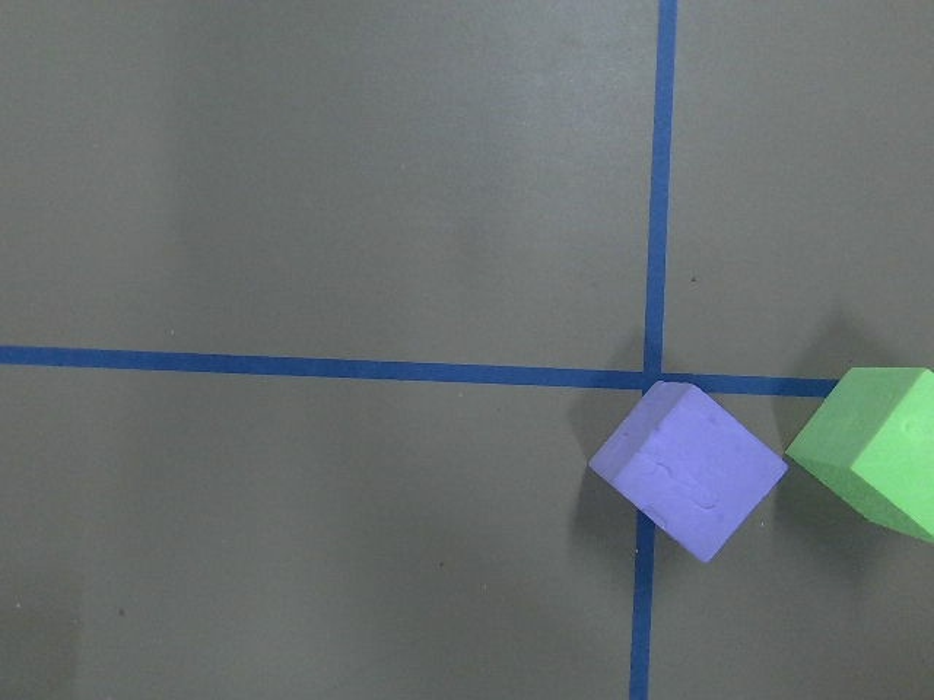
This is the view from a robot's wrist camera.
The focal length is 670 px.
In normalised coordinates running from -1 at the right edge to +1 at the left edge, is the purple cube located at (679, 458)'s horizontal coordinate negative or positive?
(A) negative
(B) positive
A
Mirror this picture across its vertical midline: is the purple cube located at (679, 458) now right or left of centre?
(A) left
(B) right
A
